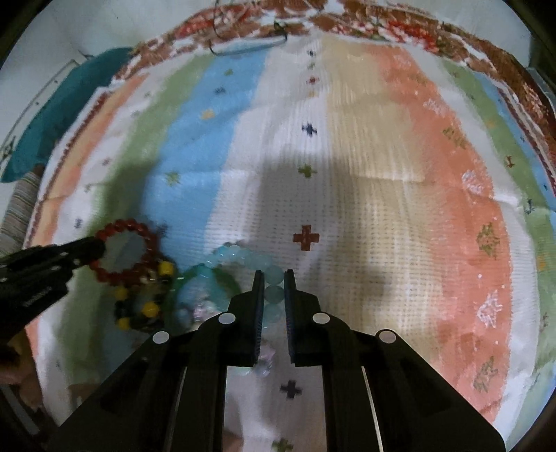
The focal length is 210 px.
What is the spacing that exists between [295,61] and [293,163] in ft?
0.773

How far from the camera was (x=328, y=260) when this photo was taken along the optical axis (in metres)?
0.151

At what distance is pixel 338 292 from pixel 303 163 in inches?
4.51

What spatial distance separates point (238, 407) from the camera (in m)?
0.117

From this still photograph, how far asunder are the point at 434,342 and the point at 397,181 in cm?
14.3

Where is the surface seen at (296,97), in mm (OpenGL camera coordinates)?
(24, 162, -230)

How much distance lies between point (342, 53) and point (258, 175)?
31.6 centimetres

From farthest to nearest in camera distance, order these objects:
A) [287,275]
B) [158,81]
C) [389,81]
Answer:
[158,81], [389,81], [287,275]

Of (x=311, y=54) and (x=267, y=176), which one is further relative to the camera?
(x=311, y=54)

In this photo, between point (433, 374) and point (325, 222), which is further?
point (325, 222)

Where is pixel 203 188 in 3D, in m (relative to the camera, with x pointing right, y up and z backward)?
(-0.072, 0.037, -0.196)

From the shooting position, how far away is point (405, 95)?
221mm

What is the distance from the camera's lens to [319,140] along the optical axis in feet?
0.641

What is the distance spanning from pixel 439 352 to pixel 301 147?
221 mm

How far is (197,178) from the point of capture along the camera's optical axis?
202 millimetres

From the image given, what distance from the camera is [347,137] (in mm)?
194

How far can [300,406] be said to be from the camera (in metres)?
0.112

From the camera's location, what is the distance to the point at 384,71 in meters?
0.250

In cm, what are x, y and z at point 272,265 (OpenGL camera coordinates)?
(-0.4, -2.8, -15.5)

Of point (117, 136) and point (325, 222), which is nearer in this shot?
point (325, 222)

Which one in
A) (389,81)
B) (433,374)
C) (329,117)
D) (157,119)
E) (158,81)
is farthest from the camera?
(158,81)

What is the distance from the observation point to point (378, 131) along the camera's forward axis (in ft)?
0.638
